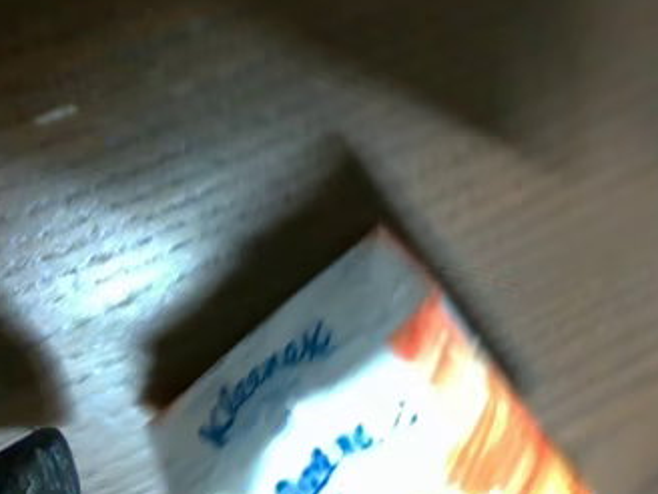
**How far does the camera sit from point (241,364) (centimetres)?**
It's 10.8 centimetres away.

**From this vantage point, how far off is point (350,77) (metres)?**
It's roughly 0.101 metres from the lens.

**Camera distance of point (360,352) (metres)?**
0.095 metres or so.

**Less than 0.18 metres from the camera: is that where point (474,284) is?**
yes

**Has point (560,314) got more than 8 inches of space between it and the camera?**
no

